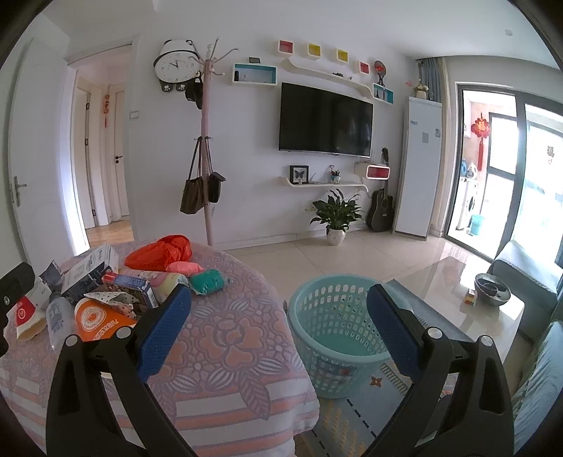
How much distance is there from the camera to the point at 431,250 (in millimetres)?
2062

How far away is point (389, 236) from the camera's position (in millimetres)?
2401

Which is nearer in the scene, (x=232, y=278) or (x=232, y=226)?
(x=232, y=278)

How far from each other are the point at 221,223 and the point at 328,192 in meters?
1.12

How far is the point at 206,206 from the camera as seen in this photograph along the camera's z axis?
1573 mm

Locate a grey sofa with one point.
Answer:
[535, 351]

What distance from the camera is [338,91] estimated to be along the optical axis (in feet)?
5.99

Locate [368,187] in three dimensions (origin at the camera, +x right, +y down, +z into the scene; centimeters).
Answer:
(100.9, -48.2, 234.9)

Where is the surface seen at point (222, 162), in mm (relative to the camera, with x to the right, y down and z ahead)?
(-489, -553, 1712)

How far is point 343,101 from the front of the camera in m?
1.83

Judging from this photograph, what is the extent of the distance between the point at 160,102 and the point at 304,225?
5.889 feet

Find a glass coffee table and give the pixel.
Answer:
(457,291)

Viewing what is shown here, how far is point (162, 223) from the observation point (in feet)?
5.54

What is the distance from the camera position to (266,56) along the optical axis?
57.77 inches

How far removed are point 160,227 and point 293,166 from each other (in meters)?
1.32

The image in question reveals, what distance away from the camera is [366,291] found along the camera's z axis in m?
0.51

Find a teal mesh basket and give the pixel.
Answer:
[337,337]

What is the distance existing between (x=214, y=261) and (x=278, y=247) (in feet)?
5.53

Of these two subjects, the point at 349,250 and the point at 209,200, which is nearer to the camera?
the point at 209,200

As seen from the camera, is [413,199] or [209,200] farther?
[413,199]
